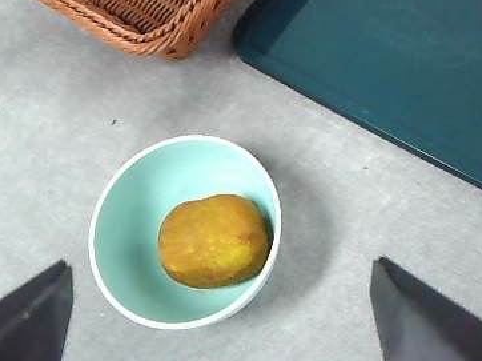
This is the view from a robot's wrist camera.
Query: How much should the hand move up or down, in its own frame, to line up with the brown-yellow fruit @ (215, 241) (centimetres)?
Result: You'd move 11.9 cm down.
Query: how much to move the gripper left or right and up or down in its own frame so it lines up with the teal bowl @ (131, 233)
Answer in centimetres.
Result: Move 5.8 cm left and 13.0 cm down.
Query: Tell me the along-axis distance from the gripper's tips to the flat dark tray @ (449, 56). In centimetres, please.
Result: 30.5 cm in the pointing direction.
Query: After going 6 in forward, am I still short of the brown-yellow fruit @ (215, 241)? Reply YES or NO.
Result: YES
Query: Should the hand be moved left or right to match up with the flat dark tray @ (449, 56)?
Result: I'm going with right.
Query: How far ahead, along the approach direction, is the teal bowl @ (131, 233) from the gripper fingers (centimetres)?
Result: Still 23.9 cm.
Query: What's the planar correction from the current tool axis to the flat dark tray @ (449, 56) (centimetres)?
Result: It's 15.9 cm right and 2.8 cm down.
